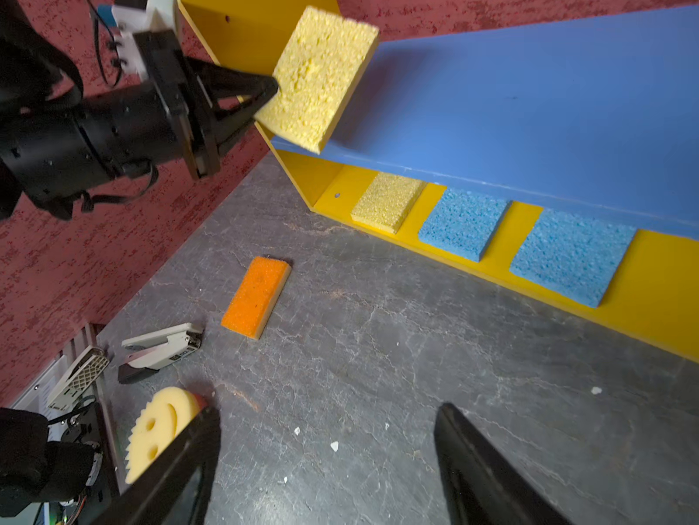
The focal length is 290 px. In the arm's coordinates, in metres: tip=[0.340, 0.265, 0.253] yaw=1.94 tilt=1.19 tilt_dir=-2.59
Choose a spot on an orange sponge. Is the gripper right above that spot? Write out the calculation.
Orange sponge: at (256, 296)
Spot straight below the gripper: (433, 483)
Gap right in the picture ~ -0.203 m
Gap up in the picture ~ 0.214 m
Picture right, in the arm's axes = (cos(yaw), sin(yaw)) = (cos(1.94), sin(1.94)) = (-0.361, 0.933)
Picture up, in the arm's axes = (-sin(yaw), cos(yaw)) = (-0.933, -0.361)
Move = gap right * picture right + gap up * picture up = -0.203 * (-0.361, 0.933) + 0.214 * (-0.933, -0.361) = (-0.126, -0.267) m
New position = tip + move = (0.340, 0.265) + (-0.126, -0.267) = (0.214, -0.002) m
Length of the move = sqrt((-0.126)**2 + (-0.267)**2) = 0.295 m
Lined up (within 0.02 m)? 0.295 >= 0.02, so no
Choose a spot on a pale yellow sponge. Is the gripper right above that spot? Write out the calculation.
Pale yellow sponge: at (329, 50)
Spot straight below the gripper: (433, 483)
Gap right in the picture ~ 0.009 m (measured parallel to the ground, though from here the point appears left of the landing spot)
Gap up in the picture ~ 0.278 m
Picture right, in the arm's axes = (cos(yaw), sin(yaw)) = (cos(1.94), sin(1.94)) = (-0.361, 0.933)
Picture up, in the arm's axes = (-sin(yaw), cos(yaw)) = (-0.933, -0.361)
Move = gap right * picture right + gap up * picture up = 0.009 * (-0.361, 0.933) + 0.278 * (-0.933, -0.361) = (-0.263, -0.092) m
New position = tip + move = (0.340, 0.265) + (-0.263, -0.092) = (0.077, 0.173) m
Length of the move = sqrt((-0.263)**2 + (-0.092)**2) = 0.279 m
Lined up (within 0.02 m)? 0.279 >= 0.02, so no
